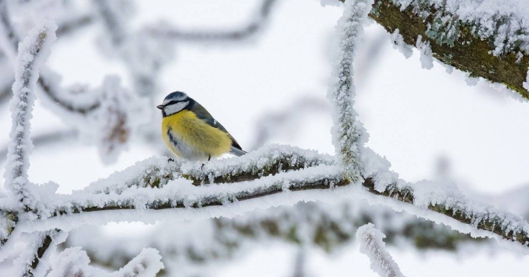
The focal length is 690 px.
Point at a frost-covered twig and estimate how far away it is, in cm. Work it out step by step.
Pixel: (196, 194)
Endpoints: (40, 211), (344, 182)
Apparent size = sqrt((344 - 40)**2 + (211 - 182)**2) = 305 px
Real size ~ 33.0 cm
Depth = focal length * real size / apparent size = 690 * 33.0 / 305 = 74.7 cm
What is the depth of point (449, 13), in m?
0.864
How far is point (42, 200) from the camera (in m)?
0.742
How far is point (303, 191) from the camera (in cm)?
73.7
